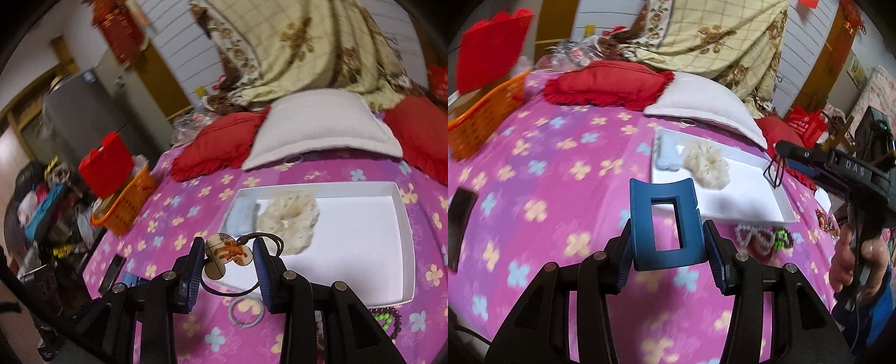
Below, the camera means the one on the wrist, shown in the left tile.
Prompt: The cream scrunchie @ [288, 219] — depth (cm)?
Response: approx. 27.4cm

Prompt: Tell which is farther away: the white tray @ [364, 238] or the orange basket @ [126, 207].
Response: the orange basket

Prompt: Could you estimate how far the spot at pixel [363, 238] is from the camera (cm)?
Response: approx. 20.6cm

Prompt: which is deeper the black phone @ [112, 273] or the spot at pixel [195, 150]
Response: the spot at pixel [195, 150]

